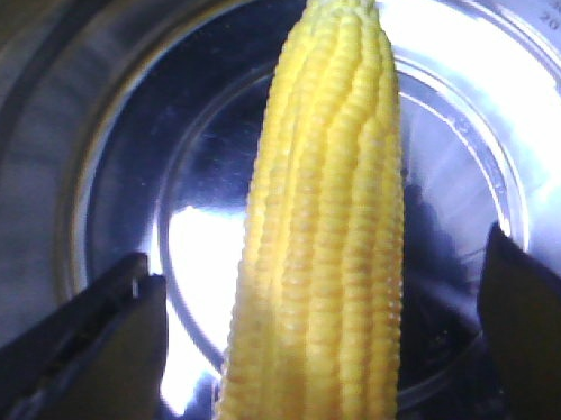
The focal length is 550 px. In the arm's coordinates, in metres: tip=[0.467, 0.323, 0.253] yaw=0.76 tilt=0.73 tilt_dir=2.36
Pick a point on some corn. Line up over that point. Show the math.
Corn: pixel (324, 229)
Where the gripper would land: (326, 300)
Gap right in the image: about -0.001 m
Gap up in the image: about 0.020 m
Image right, in the arm's axes = (cos(yaw), sin(yaw)) = (cos(0.76), sin(0.76)) = (0.725, 0.689)
Image up, in the arm's axes = (-sin(yaw), cos(yaw)) = (-0.689, 0.725)
Move = gap right * image right + gap up * image up = -0.001 * (0.725, 0.689) + 0.020 * (-0.689, 0.725) = (-0.015, 0.014) m
Goal = tip + move = (0.467, 0.323) + (-0.015, 0.014) = (0.452, 0.337) m
Length of the move = sqrt((-0.015)^2 + 0.014^2) = 0.021 m
Lined up before the move (within 0.02 m)? 0.021 >= 0.02, so no
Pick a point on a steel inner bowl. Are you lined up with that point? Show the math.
Steel inner bowl: pixel (66, 106)
Where the gripper would land: (326, 300)
Gap right in the image: about -0.084 m
Gap up in the image: about 0.064 m
Image right, in the arm's axes = (cos(yaw), sin(yaw)) = (cos(0.76), sin(0.76)) = (0.725, 0.689)
Image up, in the arm's axes = (-sin(yaw), cos(yaw)) = (-0.689, 0.725)
Move = gap right * image right + gap up * image up = -0.084 * (0.725, 0.689) + 0.064 * (-0.689, 0.725) = (-0.105, -0.011) m
Goal = tip + move = (0.467, 0.323) + (-0.105, -0.011) = (0.362, 0.312) m
Length of the move = sqrt((-0.105)^2 + (-0.011)^2) = 0.106 m
Lined up (within 0.02 m)? 0.106 >= 0.02, so no
